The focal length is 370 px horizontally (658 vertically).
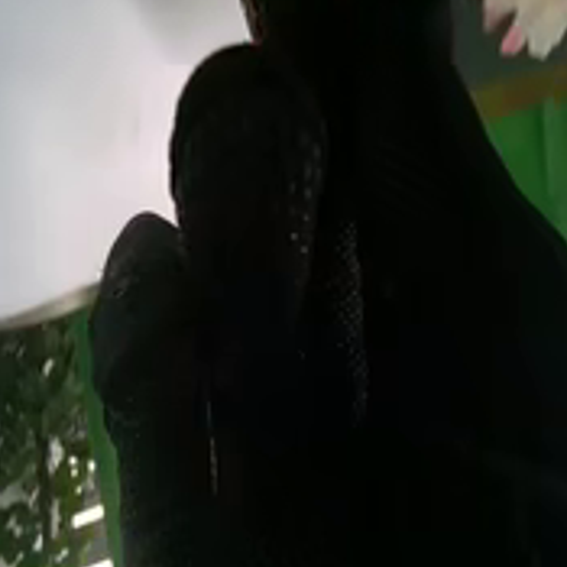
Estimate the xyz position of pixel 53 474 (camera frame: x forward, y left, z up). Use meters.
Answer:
(2.550, 1.560, -0.729)

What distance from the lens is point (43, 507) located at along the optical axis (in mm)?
2454

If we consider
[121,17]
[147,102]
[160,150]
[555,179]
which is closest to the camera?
[121,17]

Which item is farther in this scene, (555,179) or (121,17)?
(555,179)

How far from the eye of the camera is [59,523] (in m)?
2.601

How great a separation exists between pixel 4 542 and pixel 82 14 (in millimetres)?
2973

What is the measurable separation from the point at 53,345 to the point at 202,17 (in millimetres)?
2722

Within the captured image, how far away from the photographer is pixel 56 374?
94.86 inches

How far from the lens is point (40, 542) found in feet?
8.022

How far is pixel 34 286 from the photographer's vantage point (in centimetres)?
32.8

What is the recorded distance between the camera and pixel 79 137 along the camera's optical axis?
0.559ft

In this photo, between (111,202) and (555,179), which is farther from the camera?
(555,179)

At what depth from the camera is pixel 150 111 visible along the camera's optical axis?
173 millimetres

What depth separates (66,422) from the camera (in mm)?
2480

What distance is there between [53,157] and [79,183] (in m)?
0.028

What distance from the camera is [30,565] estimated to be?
2419mm

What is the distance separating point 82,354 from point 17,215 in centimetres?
135.9

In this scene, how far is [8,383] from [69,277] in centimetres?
259.2

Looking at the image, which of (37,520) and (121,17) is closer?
(121,17)

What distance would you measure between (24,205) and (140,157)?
0.065 metres

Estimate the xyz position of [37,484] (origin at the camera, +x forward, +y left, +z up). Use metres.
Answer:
(2.413, 1.578, -0.724)

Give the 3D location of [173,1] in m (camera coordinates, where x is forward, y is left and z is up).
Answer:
(0.126, 0.038, 0.055)

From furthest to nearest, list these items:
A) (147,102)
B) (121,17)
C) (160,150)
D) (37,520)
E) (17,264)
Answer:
1. (37,520)
2. (17,264)
3. (160,150)
4. (147,102)
5. (121,17)
